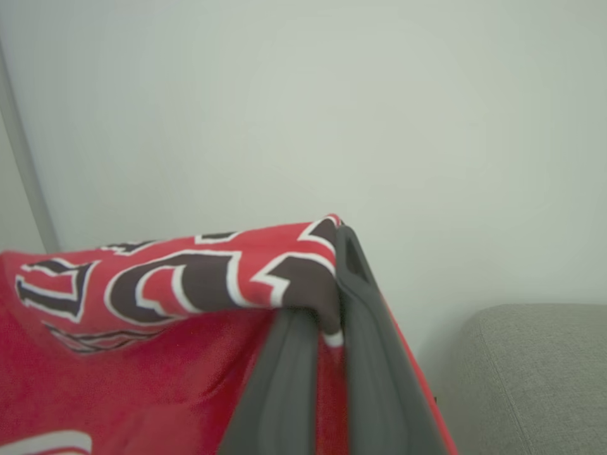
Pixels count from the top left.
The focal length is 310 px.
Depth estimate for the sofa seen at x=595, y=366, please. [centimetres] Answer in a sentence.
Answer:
The distance from the camera to the sofa seen at x=595, y=366 is 32.0cm.
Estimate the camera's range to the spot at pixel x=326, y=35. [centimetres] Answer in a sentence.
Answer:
The scene depth at the spot at pixel x=326, y=35 is 44.4cm.
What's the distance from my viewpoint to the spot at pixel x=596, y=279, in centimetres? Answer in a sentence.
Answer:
In camera coordinates, the spot at pixel x=596, y=279 has a depth of 47.2cm.
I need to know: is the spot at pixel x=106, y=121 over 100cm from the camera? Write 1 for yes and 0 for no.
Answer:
0
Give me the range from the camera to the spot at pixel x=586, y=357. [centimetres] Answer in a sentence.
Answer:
Along the camera's viewing axis, the spot at pixel x=586, y=357 is 33.4cm out.
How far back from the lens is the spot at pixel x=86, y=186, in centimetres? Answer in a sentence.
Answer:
Measured from the camera, the spot at pixel x=86, y=186 is 64.3cm away.
